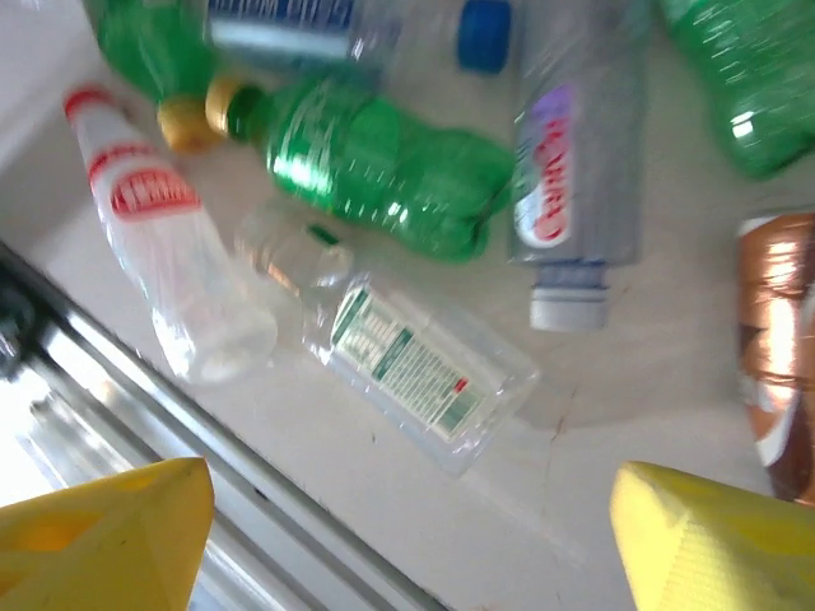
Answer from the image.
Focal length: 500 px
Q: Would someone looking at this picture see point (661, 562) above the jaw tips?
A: No.
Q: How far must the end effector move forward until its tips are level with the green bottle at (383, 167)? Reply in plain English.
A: The gripper's remaining advance to be level with the green bottle at (383, 167) is 15.3 centimeters.
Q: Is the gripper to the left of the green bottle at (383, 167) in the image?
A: No
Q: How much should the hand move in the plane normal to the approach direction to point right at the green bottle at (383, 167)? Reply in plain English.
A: Aligning the claw with the green bottle at (383, 167) in the gripper frame takes 1.2 centimeters left and 2.8 centimeters up.
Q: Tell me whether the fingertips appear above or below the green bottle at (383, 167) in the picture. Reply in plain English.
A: In the picture, the fingertips are below the green bottle at (383, 167).
